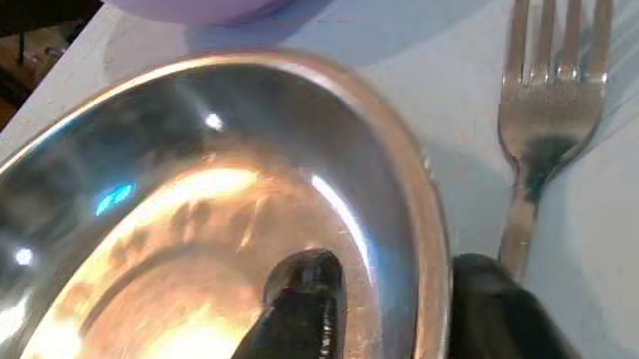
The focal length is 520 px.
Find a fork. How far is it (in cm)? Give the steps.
Pixel: (550, 109)
Edges: (501, 102), (600, 115)
Span in pixels = √((600 - 501)² + (115 - 102)²) = 100 px
True span ≈ 2.2 cm
Distance from the camera = focal length × true span / span in pixels = 520 × 2.2 / 100 = 11.4 cm
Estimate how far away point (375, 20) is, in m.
0.166
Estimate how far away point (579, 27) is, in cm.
12.7
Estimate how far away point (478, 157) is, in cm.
12.5
